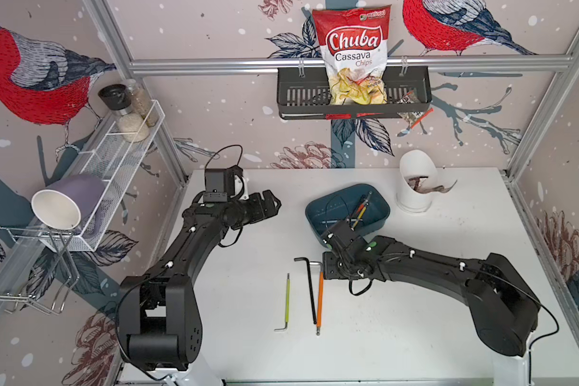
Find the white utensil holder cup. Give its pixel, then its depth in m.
(417, 169), 1.076 m
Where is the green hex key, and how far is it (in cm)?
(288, 284), 96.4 cm
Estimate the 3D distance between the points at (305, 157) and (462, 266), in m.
0.801
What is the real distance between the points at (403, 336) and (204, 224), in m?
0.565
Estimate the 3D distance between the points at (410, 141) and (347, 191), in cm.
29.8
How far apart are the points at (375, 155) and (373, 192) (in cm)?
19.0
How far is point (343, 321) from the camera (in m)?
0.897
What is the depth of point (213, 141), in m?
1.185
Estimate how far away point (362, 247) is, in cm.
72.5
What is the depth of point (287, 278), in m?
0.976
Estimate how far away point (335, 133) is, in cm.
117.3
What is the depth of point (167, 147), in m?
1.150
